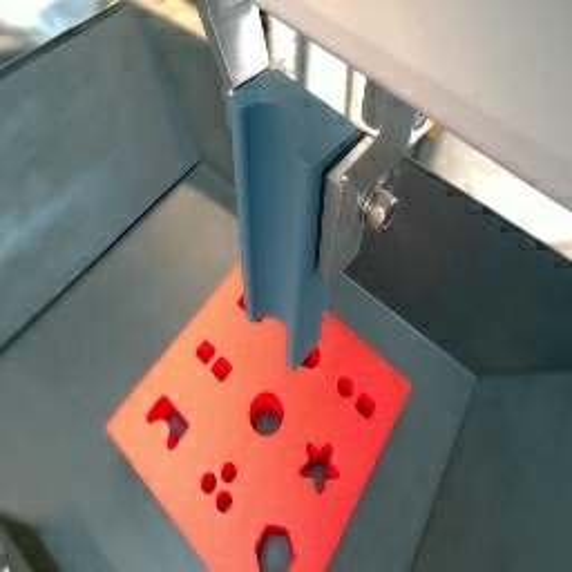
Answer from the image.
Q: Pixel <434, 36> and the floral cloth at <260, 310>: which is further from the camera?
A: not in view
Q: Tell me how far it is between pixel <206, 463> and pixel <121, 293>. [mm]
A: 240 mm
Q: Which is farther away in this picture, the large flat red board at <269, 403> or pixel <39, 99>?
A: pixel <39, 99>
Q: Give the depth of pixel <385, 374> relative to the camera. [mm]
A: 383 mm
